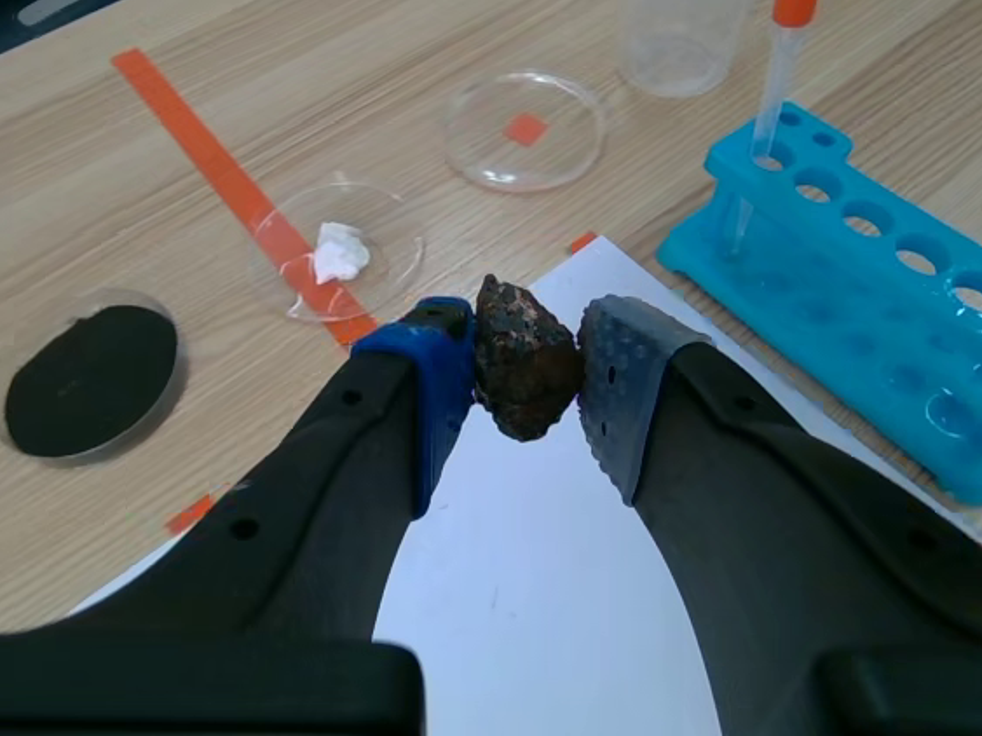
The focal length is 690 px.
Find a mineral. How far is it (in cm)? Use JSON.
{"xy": [524, 356], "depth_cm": 12.8}
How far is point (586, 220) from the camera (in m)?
0.351
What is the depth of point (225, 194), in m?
0.376
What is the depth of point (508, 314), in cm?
13.1
